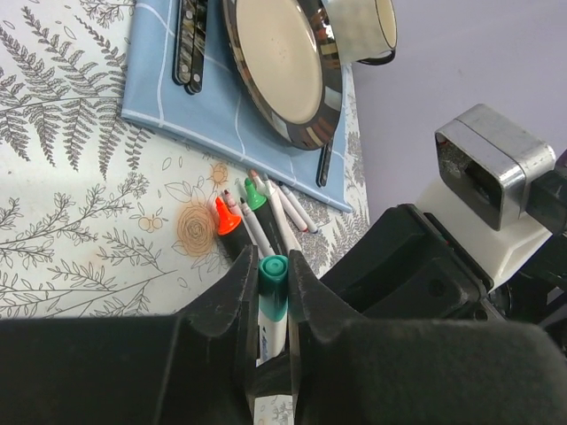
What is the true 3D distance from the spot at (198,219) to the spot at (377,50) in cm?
My estimate is 35.1 cm.
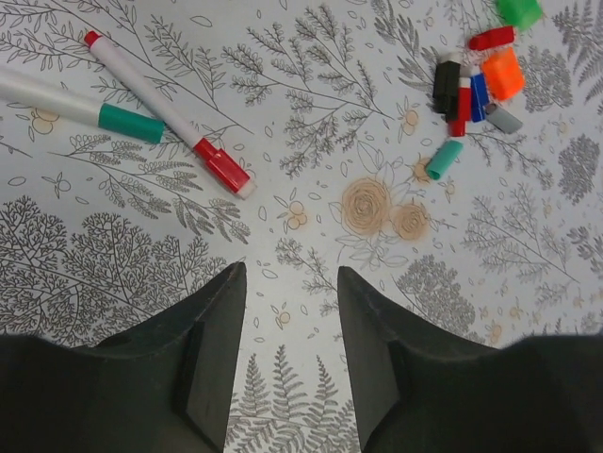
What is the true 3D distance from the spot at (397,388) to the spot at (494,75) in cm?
My estimate is 28.1 cm.
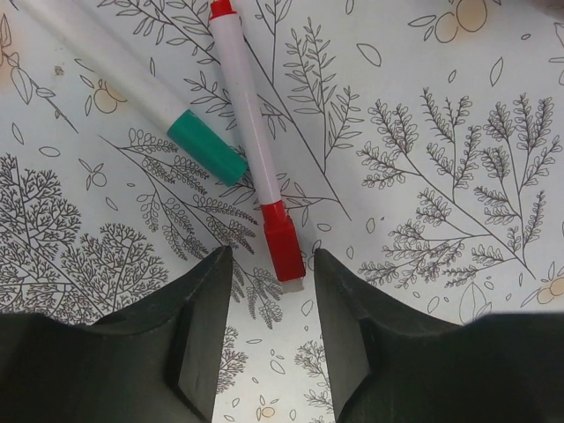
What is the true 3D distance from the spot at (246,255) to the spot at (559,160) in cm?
My estimate is 14.1 cm.
